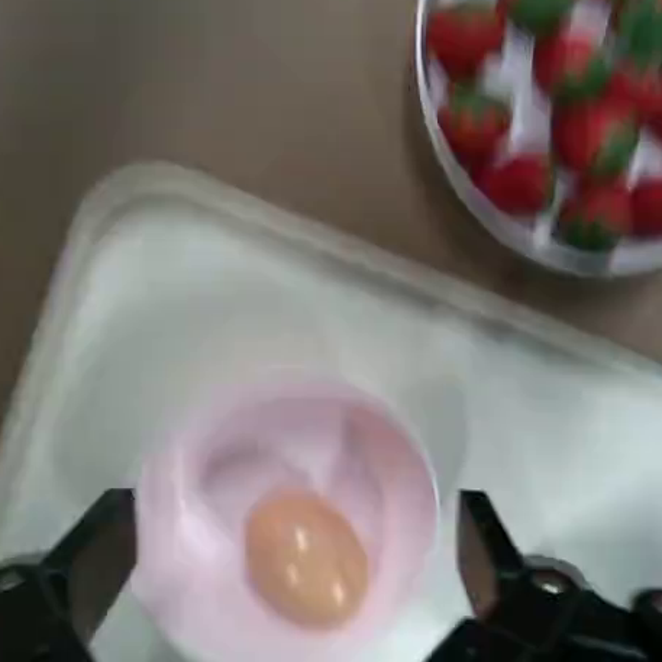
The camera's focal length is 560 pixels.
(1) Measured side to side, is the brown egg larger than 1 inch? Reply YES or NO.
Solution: YES
